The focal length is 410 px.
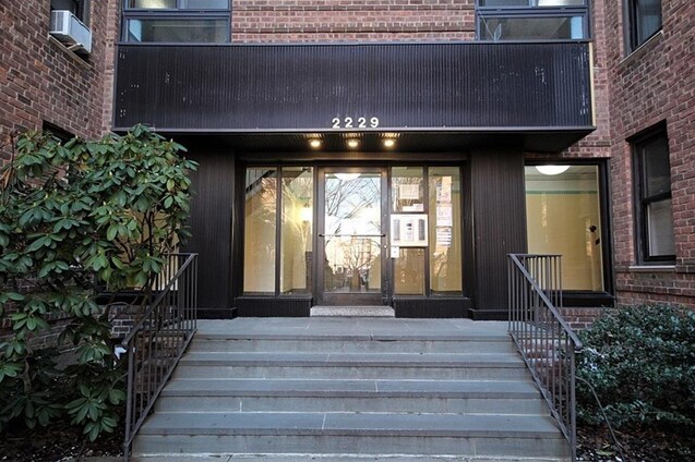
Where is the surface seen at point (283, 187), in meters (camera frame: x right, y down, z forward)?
(-0.99, -0.66, 6.37)

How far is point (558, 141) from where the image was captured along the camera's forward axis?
5586mm

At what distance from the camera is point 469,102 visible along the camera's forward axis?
17.0ft

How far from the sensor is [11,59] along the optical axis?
4.47 m

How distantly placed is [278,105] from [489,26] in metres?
3.38

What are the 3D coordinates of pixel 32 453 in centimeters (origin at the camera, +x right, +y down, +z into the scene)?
(-261, 185, 343)

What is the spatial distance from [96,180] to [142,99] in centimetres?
233

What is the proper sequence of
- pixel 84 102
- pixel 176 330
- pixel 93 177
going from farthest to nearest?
pixel 84 102 > pixel 176 330 > pixel 93 177

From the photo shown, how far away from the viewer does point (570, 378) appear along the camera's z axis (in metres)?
3.49

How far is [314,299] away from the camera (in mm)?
6149

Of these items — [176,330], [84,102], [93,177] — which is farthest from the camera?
[84,102]

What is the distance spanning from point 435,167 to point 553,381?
358cm

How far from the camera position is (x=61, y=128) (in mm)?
5185

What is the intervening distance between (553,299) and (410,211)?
2332mm

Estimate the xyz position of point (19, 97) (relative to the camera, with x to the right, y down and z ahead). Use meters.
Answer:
(-3.61, -1.47, 4.56)

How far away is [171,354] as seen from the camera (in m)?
4.18

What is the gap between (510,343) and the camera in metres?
4.47

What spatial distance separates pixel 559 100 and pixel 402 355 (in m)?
3.68

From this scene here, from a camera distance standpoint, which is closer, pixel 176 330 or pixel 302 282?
pixel 176 330

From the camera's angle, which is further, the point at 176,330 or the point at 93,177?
the point at 176,330

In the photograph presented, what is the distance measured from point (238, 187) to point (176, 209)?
2.43 m

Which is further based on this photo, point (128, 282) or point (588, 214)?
point (588, 214)

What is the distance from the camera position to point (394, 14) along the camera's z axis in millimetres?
5999
